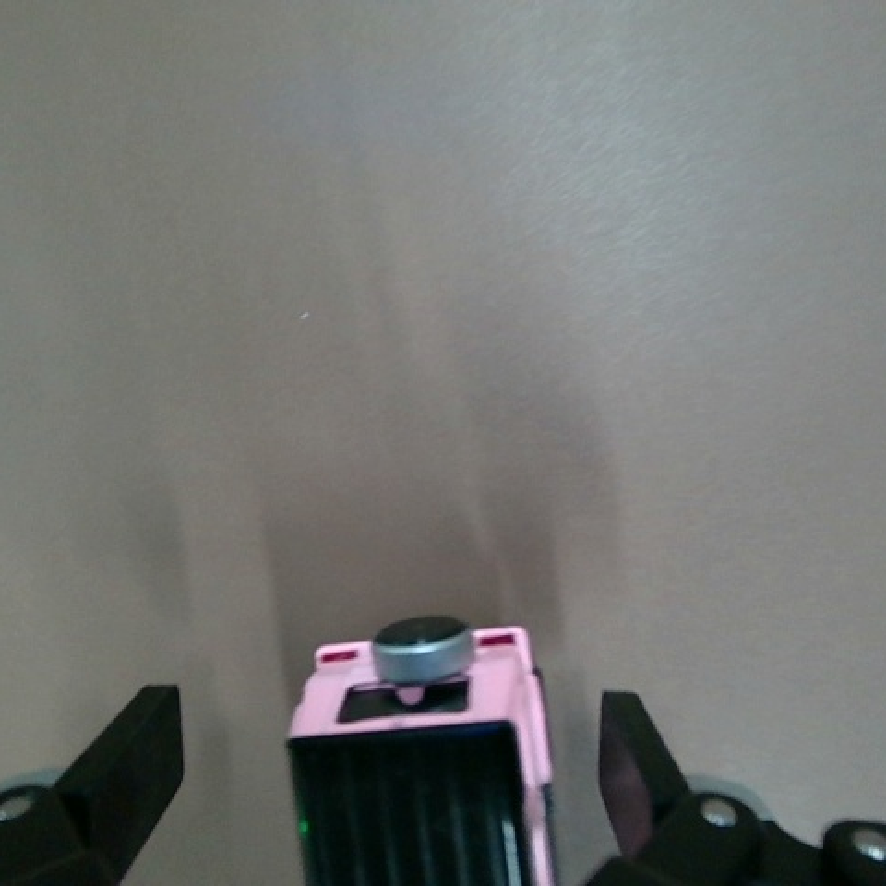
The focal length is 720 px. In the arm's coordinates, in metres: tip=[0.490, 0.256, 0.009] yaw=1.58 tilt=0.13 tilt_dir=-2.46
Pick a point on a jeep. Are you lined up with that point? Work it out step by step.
Jeep: at (423, 778)
Spot straight below the gripper: (396, 705)
Gap right in the image ~ 0.010 m
Gap up in the image ~ 0.003 m
Image right, in the arm's axes = (cos(yaw), sin(yaw)) = (cos(1.58), sin(1.58)) = (-0.009, 1.000)
Image up, in the arm's axes = (-sin(yaw), cos(yaw)) = (-1.000, -0.009)
Move = gap right * image right + gap up * image up = 0.010 * (-0.009, 1.000) + 0.003 * (-1.000, -0.009) = (-0.003, 0.010) m
Target = tip + move = (0.490, 0.256) + (-0.003, 0.010) = (0.487, 0.266) m
Length of the move = sqrt((-0.003)**2 + 0.010**2) = 0.010 m
Lined up (within 0.02 m)? 0.010 < 0.02, so yes
